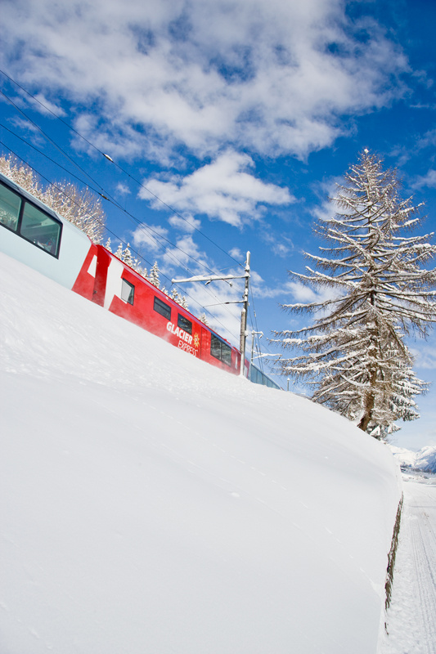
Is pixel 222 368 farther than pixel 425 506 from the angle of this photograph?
Yes

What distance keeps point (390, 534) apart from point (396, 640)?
0.99 meters

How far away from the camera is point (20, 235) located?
7270 mm

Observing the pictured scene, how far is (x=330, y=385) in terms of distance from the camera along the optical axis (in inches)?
403

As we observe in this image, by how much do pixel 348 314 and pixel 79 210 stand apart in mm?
20601

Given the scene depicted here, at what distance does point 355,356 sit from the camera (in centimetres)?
973

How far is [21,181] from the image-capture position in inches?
871

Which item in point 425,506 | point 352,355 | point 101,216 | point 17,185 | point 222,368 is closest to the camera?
point 425,506

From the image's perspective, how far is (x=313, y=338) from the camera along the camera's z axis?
10312 mm

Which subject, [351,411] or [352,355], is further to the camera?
[351,411]

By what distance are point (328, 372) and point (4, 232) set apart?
9.74 metres

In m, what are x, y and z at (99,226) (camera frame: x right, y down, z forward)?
(-9.13, -7.72, 24.05)

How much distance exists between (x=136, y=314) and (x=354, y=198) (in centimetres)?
950

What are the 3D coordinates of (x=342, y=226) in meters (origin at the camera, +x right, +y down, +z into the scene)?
(4.65, -3.78, 11.68)

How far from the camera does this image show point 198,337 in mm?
13258

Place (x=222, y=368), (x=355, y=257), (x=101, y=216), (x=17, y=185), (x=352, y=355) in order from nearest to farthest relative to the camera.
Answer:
(x=17, y=185) → (x=352, y=355) → (x=355, y=257) → (x=222, y=368) → (x=101, y=216)

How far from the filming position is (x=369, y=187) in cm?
1176

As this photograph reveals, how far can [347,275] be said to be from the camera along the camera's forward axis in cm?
1112

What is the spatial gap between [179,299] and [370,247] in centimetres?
3293

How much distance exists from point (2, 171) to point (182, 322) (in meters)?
18.9

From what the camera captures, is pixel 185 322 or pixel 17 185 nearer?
pixel 17 185

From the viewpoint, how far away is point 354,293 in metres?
10.3

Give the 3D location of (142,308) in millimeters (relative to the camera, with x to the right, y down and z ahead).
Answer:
(-2483, -607, 10305)
